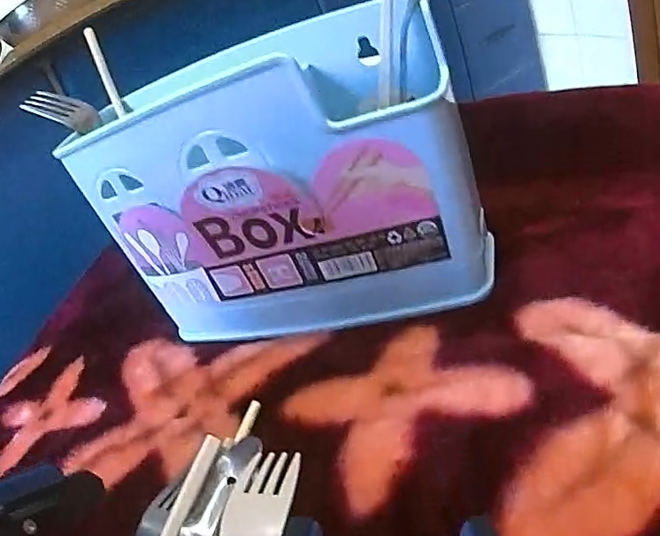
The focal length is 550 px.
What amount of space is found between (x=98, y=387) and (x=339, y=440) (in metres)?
0.18

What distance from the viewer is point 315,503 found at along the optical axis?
18.4 centimetres

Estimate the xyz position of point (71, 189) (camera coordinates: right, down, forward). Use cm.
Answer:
(-35.4, -12.4, 68.7)

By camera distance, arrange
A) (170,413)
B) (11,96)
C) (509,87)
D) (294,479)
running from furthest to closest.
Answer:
(509,87)
(11,96)
(170,413)
(294,479)

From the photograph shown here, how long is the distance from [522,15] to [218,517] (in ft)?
5.08

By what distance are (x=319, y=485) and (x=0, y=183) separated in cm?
63.6

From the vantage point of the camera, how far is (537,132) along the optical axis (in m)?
0.39

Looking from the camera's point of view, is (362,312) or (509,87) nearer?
(362,312)

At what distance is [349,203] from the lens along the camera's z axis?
0.24m

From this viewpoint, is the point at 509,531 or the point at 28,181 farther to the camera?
the point at 28,181

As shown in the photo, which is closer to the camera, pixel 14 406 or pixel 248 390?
pixel 248 390

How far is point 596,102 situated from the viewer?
1.342 ft

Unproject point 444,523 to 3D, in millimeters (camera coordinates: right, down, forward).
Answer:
(37, 82, 159)

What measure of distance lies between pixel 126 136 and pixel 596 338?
22.4 centimetres

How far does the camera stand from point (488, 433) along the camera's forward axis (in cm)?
18.2

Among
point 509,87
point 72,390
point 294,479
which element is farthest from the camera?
point 509,87

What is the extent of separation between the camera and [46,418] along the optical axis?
12.05 inches

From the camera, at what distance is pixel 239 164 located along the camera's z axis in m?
0.23

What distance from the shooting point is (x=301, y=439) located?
212mm

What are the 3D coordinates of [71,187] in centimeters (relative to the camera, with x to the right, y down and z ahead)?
(-35.4, -12.7, 68.7)

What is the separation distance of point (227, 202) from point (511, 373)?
0.469ft

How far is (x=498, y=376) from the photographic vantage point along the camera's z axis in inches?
8.00

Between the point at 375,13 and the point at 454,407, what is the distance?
181mm
